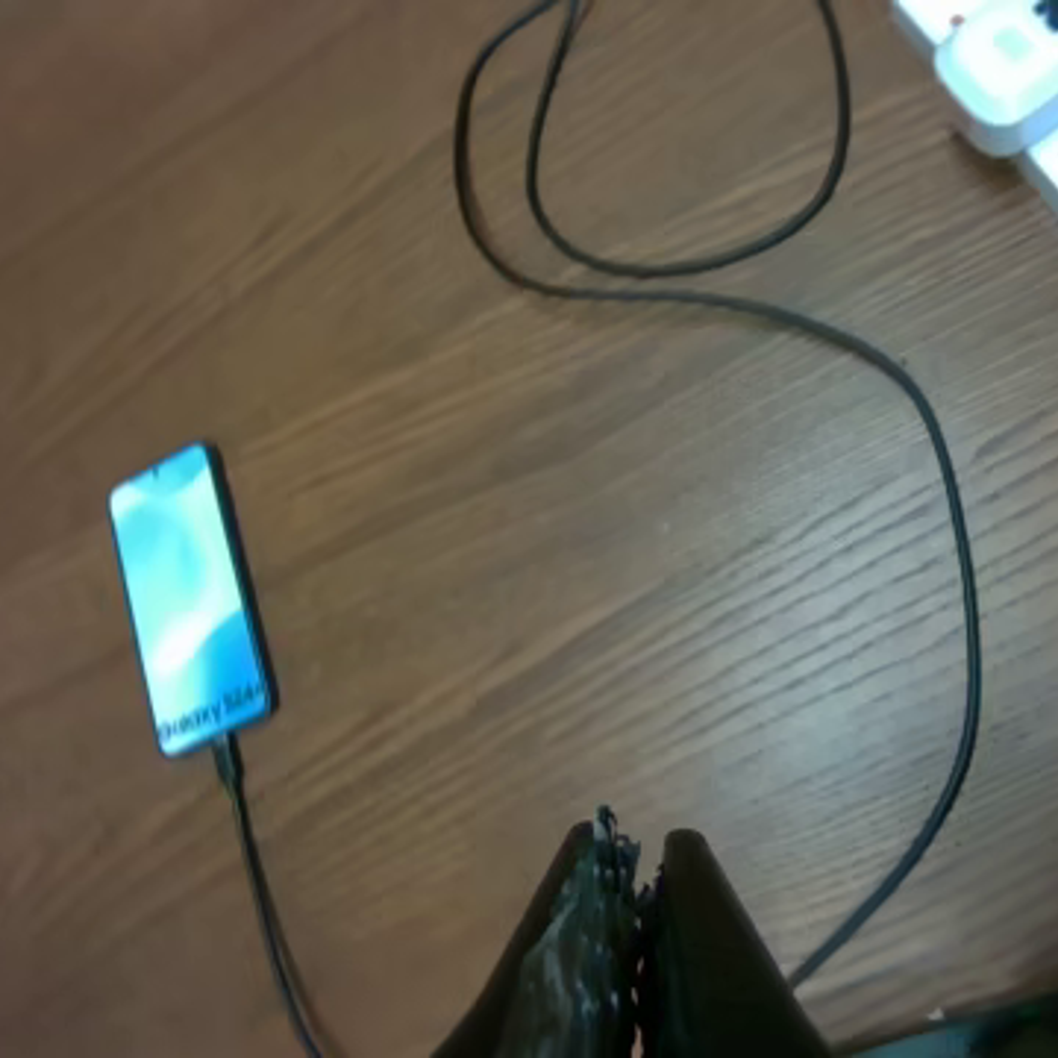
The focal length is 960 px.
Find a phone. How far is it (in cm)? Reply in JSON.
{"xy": [171, 512], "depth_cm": 52.2}
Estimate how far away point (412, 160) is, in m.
0.517
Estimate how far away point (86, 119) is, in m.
0.608
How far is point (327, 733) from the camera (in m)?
0.477
